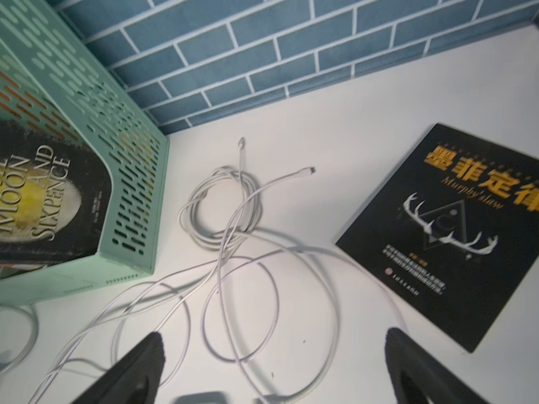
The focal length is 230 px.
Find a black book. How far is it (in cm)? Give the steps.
Position in the image: (450, 234)
Edges: (403, 298), (519, 153)
Apparent size = √((519 - 403)² + (298 - 153)²) = 186 px
Real size ≈ 20.7 cm
Distance = focal length · real size / apparent size = 230 · 20.7 / 186 = 25.6 cm
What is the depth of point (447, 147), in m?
0.29
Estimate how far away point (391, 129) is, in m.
0.34
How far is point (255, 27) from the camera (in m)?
0.36
